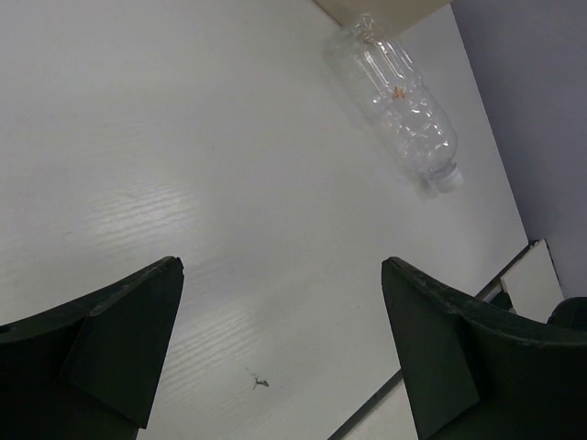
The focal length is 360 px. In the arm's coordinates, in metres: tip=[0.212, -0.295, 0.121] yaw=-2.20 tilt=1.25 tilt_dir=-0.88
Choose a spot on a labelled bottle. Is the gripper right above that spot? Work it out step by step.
Labelled bottle: at (368, 59)
Where the gripper would land: (186, 286)
Offset right in the image ≈ 0.172 m
Offset up in the image ≈ 0.250 m
Image right, in the arm's axes = (cos(yaw), sin(yaw)) = (cos(-2.20), sin(-2.20)) = (-0.589, -0.808)
Image up, in the arm's axes = (-sin(yaw), cos(yaw)) = (0.808, -0.589)
Move = offset right · image right + offset up · image up = 0.172 · (-0.589, -0.808) + 0.250 · (0.808, -0.589) = (0.101, -0.286) m
Target = tip + move = (0.212, -0.295) + (0.101, -0.286) = (0.313, -0.581) m
Length of the move = √(0.101² + (-0.286)²) = 0.303 m
Lined up (within 0.02 m)? 0.303 ≥ 0.02, so no
